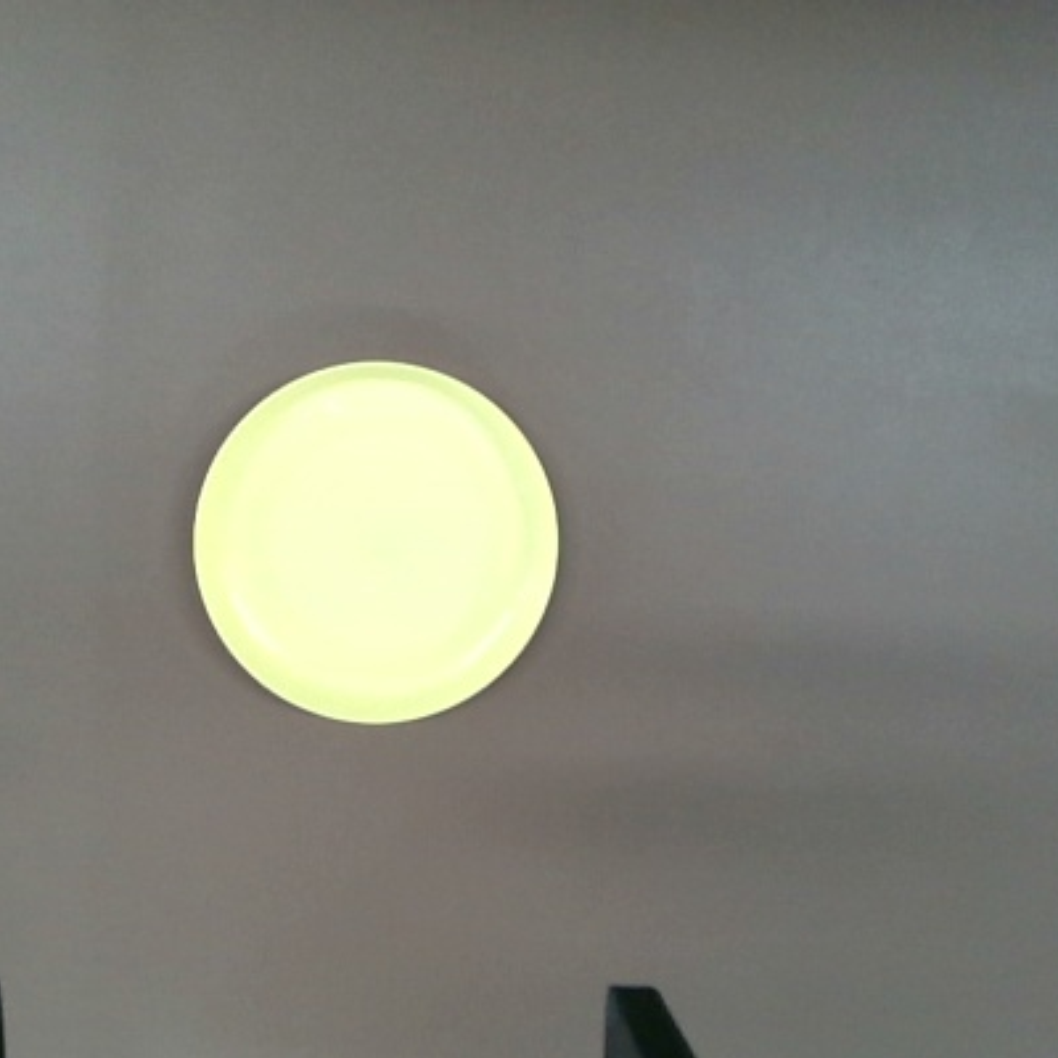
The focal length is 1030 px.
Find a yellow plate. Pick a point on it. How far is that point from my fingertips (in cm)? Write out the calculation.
Where the fingertips would meet: pixel (314, 1011), depth: about 16.4 cm
Yellow plate: pixel (379, 517), depth: about 53.1 cm
Ahead = object depth - fingertip depth = 53.1 - 16.4 = 36.7 cm
Right of the fingertips: about 0.9 cm
Down from the fingertips: about -12.3 cm
Distance = sqrt(ahead^2 + right^2 + down^2) = sqrt(36.7^2 + 0.9^2 + (-12.3)^2) = 38.7 cm
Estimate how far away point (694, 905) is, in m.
0.584
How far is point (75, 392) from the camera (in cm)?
51.6
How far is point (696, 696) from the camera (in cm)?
55.9
